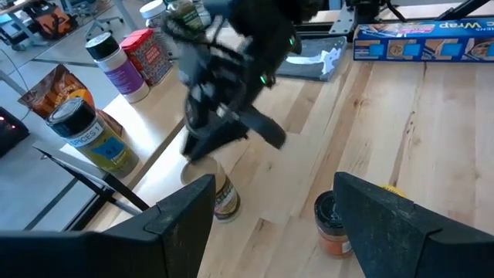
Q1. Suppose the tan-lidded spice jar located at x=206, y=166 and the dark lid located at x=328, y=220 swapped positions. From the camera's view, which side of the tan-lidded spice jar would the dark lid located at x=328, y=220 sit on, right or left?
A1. left

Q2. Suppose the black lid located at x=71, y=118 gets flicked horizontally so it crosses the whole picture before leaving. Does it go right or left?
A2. right

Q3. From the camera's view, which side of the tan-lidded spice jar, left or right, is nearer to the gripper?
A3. right

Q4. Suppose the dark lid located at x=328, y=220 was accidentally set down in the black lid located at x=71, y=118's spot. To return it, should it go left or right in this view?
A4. right

